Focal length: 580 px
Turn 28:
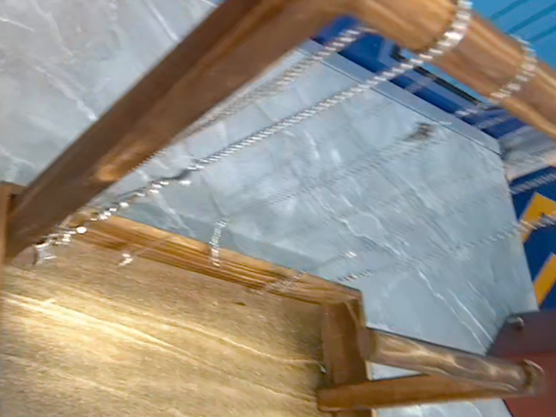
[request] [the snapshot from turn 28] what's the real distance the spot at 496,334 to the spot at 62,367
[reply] ~52.1 cm.
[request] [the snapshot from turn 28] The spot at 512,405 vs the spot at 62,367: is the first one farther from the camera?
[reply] Yes.
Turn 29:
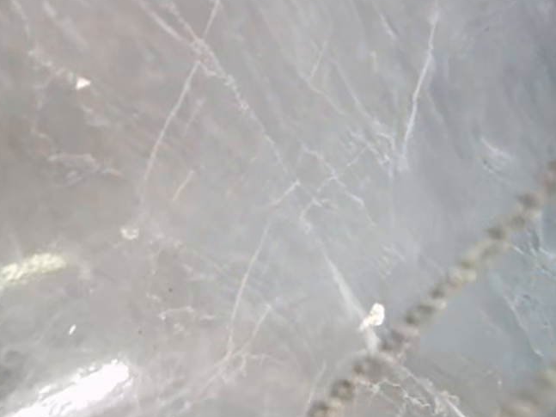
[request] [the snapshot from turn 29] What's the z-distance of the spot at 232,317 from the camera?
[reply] ~15.1 cm.
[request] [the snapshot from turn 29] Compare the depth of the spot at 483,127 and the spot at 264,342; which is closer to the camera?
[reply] The spot at 264,342.
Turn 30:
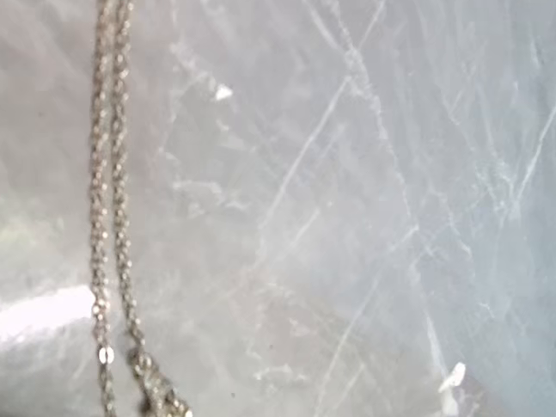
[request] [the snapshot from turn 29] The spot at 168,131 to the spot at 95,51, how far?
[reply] ~2.5 cm.
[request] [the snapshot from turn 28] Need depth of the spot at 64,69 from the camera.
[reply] ~37.7 cm.
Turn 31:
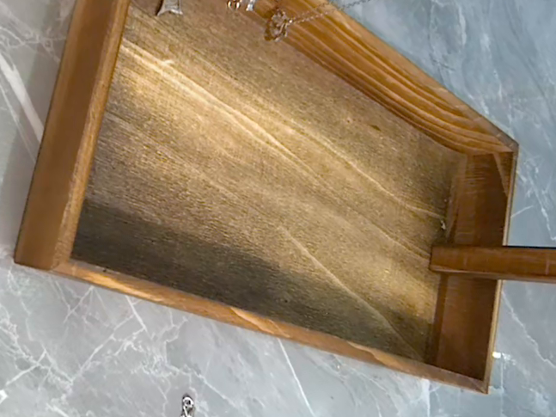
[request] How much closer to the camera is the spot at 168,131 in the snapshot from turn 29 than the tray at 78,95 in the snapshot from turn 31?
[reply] 7.2 cm.
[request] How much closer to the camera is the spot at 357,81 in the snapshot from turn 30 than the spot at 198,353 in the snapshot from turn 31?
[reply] 15.3 cm.
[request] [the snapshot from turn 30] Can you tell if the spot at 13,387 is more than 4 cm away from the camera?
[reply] Yes.
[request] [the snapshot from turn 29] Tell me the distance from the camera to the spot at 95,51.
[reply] ~11.7 cm.
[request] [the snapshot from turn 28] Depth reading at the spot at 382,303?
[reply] ~56.5 cm.
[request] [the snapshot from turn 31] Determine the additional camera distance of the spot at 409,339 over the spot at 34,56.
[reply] ~17.9 cm.
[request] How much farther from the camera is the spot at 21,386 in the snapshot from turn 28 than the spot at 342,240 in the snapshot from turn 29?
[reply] 10.1 cm.
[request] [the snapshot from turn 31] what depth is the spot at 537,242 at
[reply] ~53.0 cm.
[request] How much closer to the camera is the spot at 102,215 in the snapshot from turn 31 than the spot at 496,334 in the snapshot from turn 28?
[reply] 46.2 cm.
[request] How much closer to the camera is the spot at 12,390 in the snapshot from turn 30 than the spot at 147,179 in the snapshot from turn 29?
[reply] 5.5 cm.
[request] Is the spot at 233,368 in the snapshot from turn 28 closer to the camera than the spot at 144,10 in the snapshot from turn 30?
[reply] No.
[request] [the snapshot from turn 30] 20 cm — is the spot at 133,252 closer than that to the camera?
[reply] Yes.
